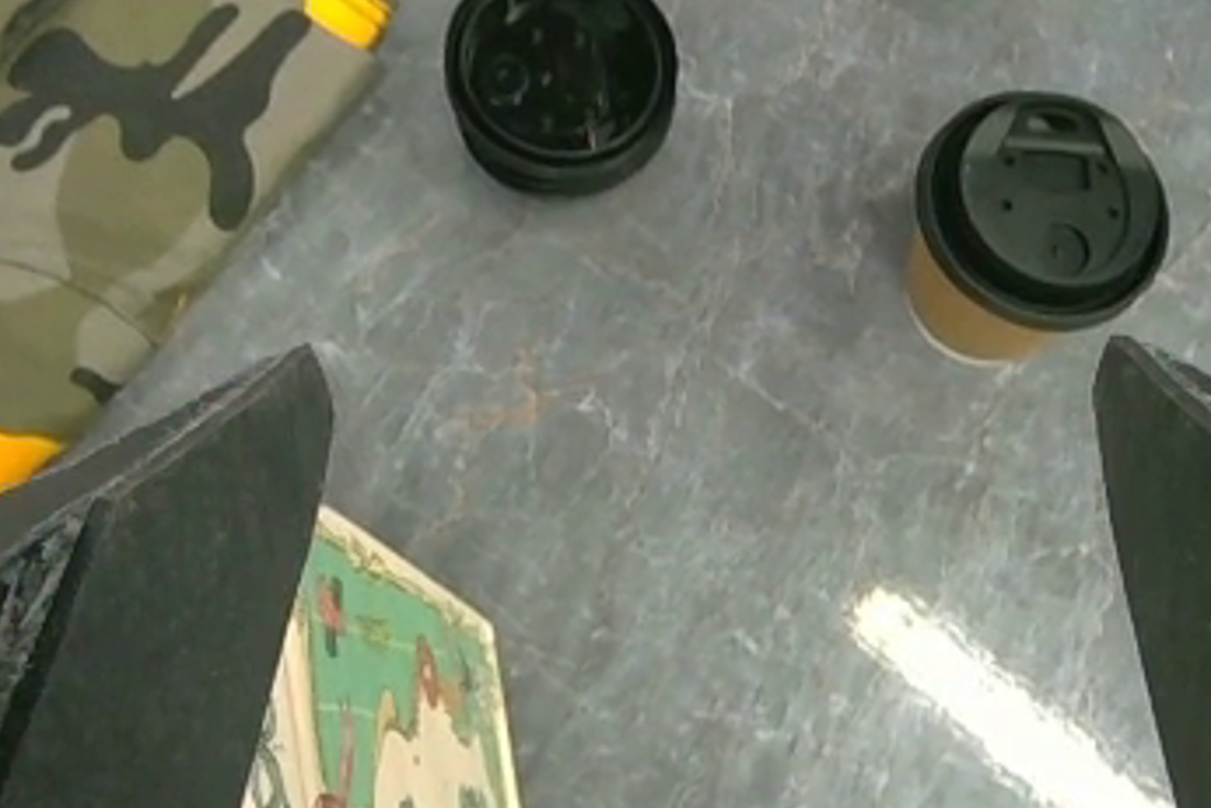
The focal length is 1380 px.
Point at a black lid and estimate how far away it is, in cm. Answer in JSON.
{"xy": [558, 47], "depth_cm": 54.5}
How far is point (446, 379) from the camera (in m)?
0.530
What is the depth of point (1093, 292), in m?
0.462
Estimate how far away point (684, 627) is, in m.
0.501
